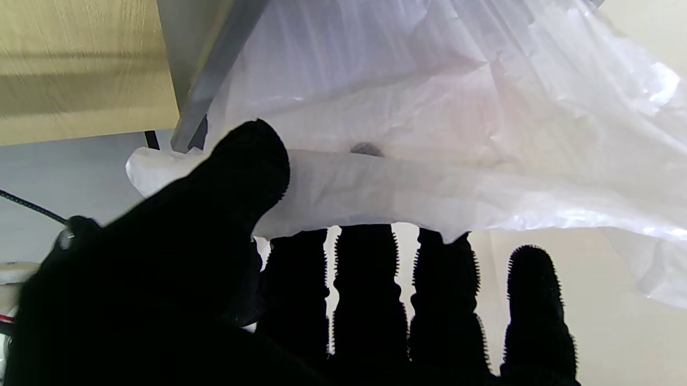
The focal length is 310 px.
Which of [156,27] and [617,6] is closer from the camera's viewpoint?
[617,6]

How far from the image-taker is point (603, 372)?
1.105 ft

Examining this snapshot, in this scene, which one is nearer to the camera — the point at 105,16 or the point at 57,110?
the point at 105,16

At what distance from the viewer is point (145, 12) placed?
41.4 centimetres

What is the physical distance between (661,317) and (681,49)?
10.11 inches

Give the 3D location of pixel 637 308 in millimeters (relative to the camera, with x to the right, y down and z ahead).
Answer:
(303, 120, 312)

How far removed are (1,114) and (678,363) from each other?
1.034 meters

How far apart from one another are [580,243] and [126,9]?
63.3 cm

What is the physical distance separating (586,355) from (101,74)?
2.678 ft

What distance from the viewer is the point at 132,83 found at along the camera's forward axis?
1.901ft

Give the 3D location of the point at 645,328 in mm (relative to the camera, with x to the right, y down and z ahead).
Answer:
(307, 138, 306)

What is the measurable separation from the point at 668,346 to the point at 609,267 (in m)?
0.084

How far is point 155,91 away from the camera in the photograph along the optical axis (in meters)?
0.632

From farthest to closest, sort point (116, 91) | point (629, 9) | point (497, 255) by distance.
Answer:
point (116, 91)
point (497, 255)
point (629, 9)

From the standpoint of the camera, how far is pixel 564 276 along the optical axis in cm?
36.7

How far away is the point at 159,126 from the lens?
82.0 cm

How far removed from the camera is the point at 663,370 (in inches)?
11.62

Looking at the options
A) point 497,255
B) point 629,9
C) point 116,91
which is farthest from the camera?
point 116,91

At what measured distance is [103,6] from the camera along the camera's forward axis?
0.384 m

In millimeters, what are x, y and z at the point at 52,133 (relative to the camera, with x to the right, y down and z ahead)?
(-655, -133, 687)

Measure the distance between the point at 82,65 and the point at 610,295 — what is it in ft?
2.575

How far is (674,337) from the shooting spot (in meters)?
0.288

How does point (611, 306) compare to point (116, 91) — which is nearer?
point (611, 306)
